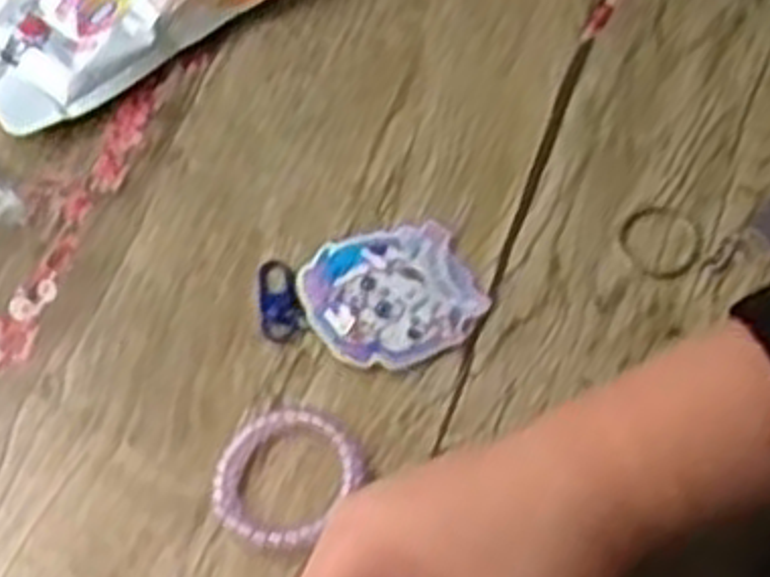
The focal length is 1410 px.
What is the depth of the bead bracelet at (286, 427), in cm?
48.0
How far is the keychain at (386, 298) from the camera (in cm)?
50.8
